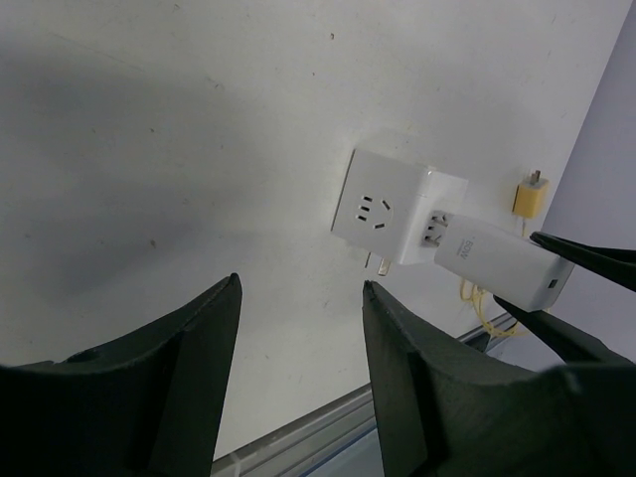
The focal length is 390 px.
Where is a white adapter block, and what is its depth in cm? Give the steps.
Location: (392, 198)
Edges: (381, 257), (411, 165)
Span in pixels = sqrt((411 - 381)^2 + (257 - 165)^2) = 97 px
Actual span: about 5.7 cm
Depth = focal length * actual span / span in pixels = 390 * 5.7 / 97 = 22.9 cm
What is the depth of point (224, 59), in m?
0.171
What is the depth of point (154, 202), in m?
0.172
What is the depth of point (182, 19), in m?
0.153
